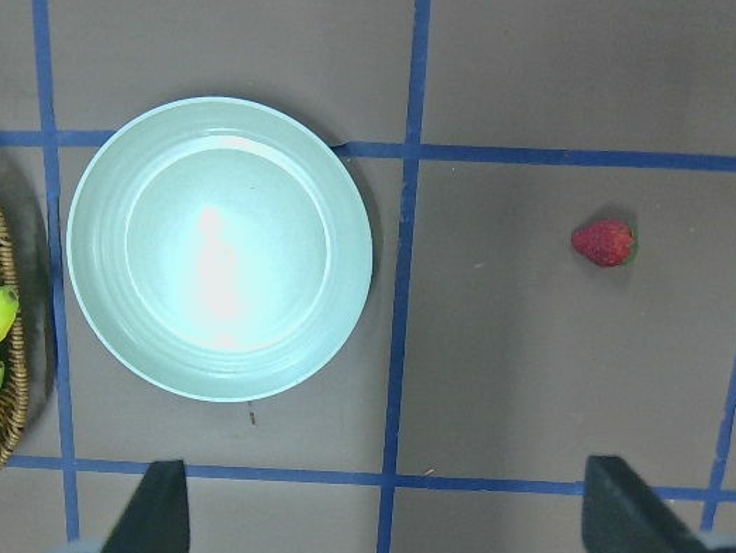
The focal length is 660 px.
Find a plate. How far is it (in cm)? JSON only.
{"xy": [220, 240], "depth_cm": 44.0}
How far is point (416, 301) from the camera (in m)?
0.454
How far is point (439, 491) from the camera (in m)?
0.490
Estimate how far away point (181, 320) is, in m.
0.453
